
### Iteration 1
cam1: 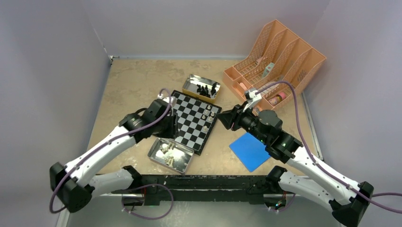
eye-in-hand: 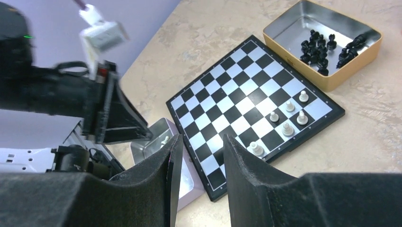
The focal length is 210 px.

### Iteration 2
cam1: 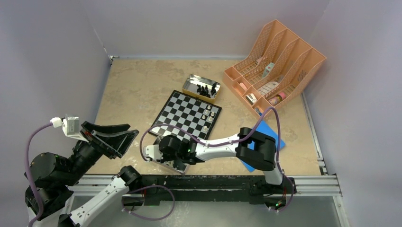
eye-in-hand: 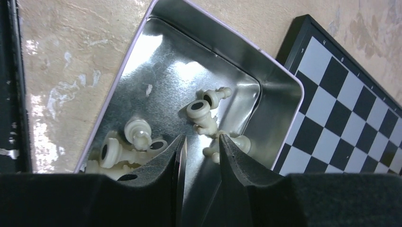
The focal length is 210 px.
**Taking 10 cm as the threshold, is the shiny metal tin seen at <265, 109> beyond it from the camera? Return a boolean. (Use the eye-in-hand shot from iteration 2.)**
True

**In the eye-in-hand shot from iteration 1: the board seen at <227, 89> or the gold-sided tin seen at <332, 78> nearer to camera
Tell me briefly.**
That's the gold-sided tin.

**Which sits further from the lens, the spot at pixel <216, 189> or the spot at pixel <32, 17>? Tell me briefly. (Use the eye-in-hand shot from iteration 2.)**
Probably the spot at pixel <216, 189>.

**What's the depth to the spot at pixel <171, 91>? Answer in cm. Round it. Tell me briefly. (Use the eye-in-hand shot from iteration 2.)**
It's about 15 cm away.

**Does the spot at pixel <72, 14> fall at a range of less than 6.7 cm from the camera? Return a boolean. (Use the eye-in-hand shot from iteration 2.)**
False

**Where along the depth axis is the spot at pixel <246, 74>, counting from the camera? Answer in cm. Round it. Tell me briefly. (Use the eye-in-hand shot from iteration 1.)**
It's roughly 46 cm from the lens.

